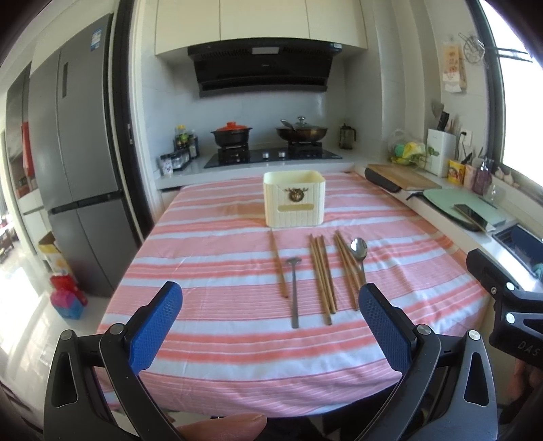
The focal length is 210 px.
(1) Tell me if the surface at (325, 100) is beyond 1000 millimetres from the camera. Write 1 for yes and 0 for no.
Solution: 1
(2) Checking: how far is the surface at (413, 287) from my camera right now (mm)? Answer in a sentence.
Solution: The z-distance from the camera to the surface at (413, 287) is 326 millimetres.
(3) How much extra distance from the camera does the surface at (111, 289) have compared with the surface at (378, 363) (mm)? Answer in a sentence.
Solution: The range offset of the surface at (111, 289) beyond the surface at (378, 363) is 929 millimetres.
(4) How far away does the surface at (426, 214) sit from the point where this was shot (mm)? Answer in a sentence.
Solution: The distance from the camera to the surface at (426, 214) is 528 millimetres.
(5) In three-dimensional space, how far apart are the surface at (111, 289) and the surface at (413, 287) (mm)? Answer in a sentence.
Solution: The 3D distance between the surface at (111, 289) and the surface at (413, 287) comes to 1692 millimetres.
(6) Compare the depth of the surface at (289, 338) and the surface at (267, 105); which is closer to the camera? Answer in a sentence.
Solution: Of the two, the surface at (289, 338) and the surface at (267, 105), the one nearest the camera is the surface at (289, 338).
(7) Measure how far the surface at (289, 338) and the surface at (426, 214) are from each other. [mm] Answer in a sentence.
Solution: From the surface at (289, 338) to the surface at (426, 214) it is 566 millimetres.
